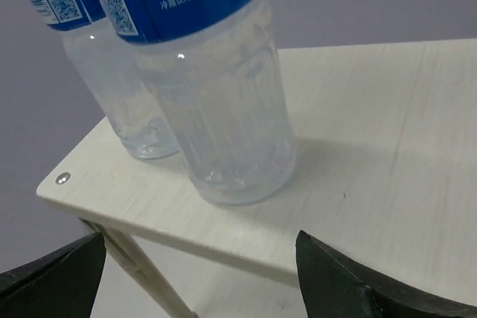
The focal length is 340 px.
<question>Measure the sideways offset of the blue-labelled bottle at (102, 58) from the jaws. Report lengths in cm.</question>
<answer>left 5</answer>
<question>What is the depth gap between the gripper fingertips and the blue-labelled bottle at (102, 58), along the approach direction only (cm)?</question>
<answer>10</answer>
